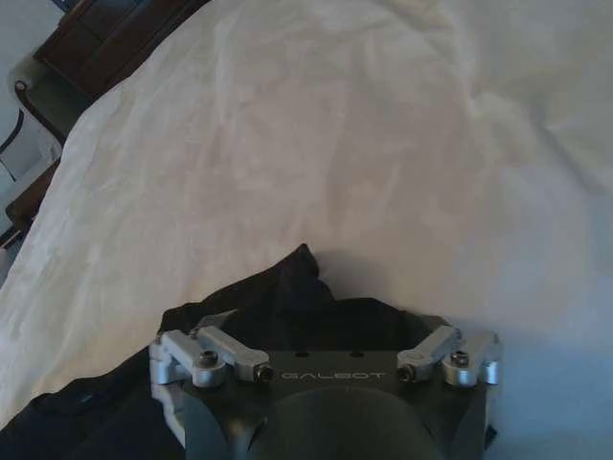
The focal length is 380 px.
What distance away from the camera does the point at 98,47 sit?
2.468 meters

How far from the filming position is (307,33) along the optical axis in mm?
520

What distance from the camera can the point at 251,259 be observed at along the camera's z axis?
34.8 cm

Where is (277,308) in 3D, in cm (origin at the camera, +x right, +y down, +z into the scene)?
(-1.6, 5.1, 25.1)

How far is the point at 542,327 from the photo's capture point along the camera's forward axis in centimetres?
18.2

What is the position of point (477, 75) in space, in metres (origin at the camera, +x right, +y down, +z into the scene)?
(0.143, -0.127, 0.301)

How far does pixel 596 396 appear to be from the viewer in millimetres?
160

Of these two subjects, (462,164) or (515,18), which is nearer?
(462,164)

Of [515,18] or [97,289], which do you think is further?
[97,289]

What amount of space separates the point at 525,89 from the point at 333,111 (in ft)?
0.595

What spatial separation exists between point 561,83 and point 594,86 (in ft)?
0.068

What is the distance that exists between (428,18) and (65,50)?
2.833 m

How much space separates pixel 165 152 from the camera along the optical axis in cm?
60.2

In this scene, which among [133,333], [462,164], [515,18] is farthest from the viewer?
[133,333]

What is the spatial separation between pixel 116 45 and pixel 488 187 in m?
2.887

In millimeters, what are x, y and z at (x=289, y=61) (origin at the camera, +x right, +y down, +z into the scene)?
(-16, -230, 505)

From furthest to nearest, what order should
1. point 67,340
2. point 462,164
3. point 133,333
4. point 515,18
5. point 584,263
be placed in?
point 67,340, point 133,333, point 515,18, point 462,164, point 584,263

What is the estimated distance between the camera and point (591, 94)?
0.227 metres

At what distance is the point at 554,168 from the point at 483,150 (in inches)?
2.03

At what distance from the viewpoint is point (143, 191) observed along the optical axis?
57.0 cm

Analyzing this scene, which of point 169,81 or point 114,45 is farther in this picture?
point 114,45

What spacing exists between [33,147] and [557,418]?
3.835 m

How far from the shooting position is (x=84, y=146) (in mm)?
1000
